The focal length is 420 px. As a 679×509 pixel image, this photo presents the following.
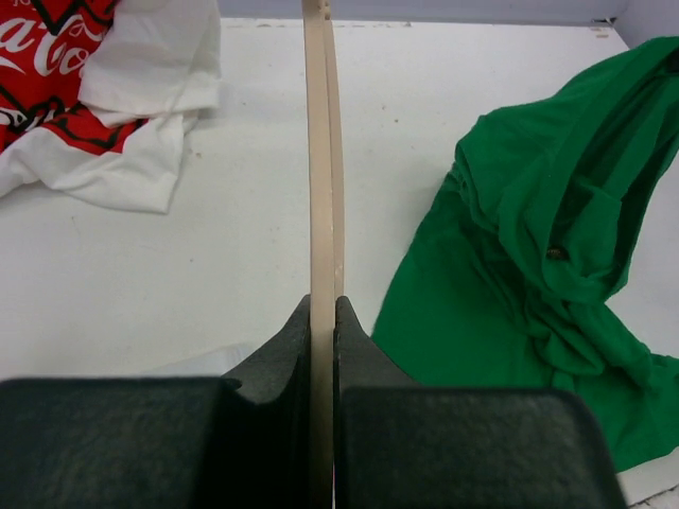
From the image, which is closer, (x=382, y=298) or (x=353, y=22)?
(x=382, y=298)

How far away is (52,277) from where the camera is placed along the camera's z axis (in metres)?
0.381

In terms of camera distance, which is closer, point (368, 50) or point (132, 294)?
point (132, 294)

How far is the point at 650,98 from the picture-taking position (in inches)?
11.90

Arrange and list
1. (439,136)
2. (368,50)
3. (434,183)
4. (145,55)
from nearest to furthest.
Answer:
(145,55), (434,183), (439,136), (368,50)

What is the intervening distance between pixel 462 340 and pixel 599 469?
418mm

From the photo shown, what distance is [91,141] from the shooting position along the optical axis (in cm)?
41.2

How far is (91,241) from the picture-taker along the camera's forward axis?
40.4 cm

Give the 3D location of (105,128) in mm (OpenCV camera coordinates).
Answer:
(-252, -135, 428)

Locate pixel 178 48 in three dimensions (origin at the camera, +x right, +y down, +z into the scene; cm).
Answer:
(-17.4, -21.8, 42.6)

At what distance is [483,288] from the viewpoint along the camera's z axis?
462 mm

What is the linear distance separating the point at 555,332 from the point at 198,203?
407 mm

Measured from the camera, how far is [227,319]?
15.61 inches

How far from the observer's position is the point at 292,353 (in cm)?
9.5

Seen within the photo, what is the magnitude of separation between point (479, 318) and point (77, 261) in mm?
410

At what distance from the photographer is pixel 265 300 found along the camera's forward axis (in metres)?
0.412

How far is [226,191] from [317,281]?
0.373 m

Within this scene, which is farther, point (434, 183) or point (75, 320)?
point (434, 183)

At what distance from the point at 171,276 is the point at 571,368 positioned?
0.421 metres

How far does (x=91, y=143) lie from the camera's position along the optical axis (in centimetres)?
41.2

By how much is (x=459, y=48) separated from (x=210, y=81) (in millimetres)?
414

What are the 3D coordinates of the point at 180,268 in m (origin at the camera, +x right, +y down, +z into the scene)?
(-0.164, 0.011, 0.410)

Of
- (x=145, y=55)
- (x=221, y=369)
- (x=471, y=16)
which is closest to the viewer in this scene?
(x=221, y=369)
